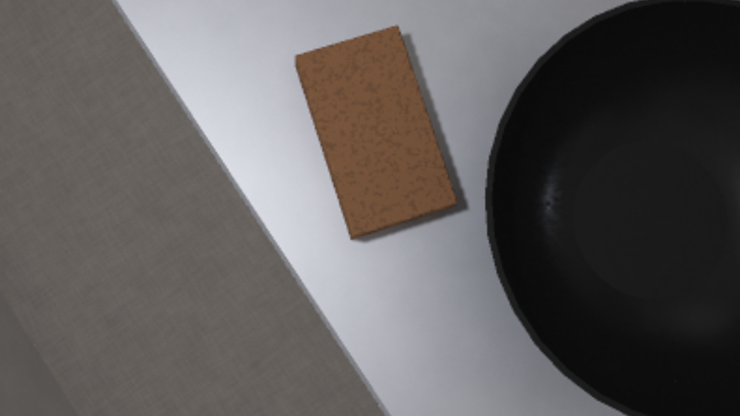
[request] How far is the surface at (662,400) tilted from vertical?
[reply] 25 degrees
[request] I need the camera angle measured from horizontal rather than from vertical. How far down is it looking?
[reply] 83 degrees
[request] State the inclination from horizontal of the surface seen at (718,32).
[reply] 65 degrees
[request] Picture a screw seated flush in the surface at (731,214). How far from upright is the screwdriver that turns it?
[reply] 10 degrees
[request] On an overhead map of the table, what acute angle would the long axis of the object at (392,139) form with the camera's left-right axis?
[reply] 72 degrees
